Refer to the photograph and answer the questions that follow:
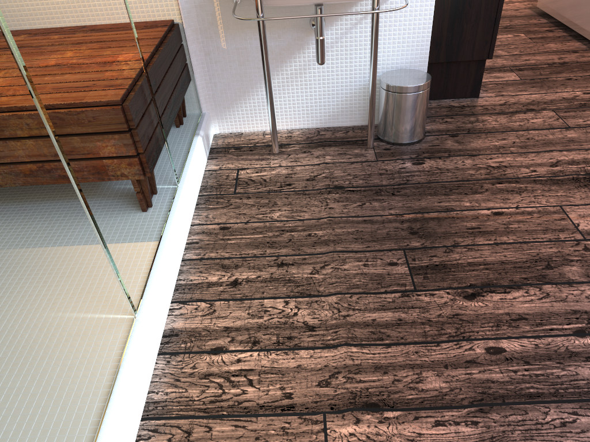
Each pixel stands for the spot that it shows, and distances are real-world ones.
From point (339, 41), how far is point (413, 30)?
12.7 inches

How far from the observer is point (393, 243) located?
1749 mm

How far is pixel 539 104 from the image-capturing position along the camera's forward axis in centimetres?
257

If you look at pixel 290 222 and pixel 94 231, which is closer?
pixel 94 231

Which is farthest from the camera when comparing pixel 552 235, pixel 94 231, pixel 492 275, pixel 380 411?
pixel 552 235

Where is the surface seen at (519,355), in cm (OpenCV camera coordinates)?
(59, 30, 135)

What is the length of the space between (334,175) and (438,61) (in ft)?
3.05

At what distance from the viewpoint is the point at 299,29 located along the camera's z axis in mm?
2205

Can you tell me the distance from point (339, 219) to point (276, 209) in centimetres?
25

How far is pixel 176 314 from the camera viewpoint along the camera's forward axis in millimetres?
1546

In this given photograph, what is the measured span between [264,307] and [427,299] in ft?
1.60

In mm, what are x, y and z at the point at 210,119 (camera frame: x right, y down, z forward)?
(-407, -585, 2445)

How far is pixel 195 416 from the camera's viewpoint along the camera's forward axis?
127cm

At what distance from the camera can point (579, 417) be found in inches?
47.4

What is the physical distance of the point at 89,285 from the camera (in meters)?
1.08

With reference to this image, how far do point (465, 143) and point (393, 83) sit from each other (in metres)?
0.44

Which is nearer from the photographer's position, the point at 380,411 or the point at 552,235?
the point at 380,411

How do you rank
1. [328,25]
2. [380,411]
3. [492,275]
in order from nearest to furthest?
[380,411] → [492,275] → [328,25]

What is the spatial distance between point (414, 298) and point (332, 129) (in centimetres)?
120

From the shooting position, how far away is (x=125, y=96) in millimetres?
1383

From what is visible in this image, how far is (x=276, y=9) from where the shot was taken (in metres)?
2.15

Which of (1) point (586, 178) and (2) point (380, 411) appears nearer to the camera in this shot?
(2) point (380, 411)

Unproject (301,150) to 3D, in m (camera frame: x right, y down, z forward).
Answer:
(0.03, -0.42, 2.33)
